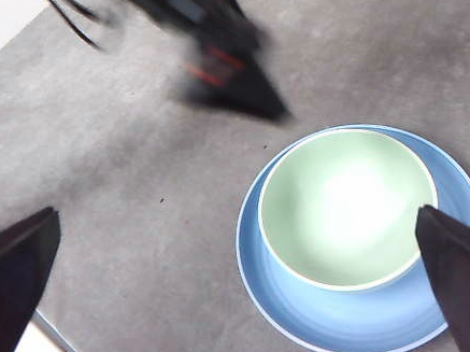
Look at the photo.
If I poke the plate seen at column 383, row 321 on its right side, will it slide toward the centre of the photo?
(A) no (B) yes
(B) yes
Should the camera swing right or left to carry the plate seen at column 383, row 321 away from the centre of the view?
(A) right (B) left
(B) left
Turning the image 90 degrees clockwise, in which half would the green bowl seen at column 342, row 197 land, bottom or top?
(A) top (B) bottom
(B) bottom
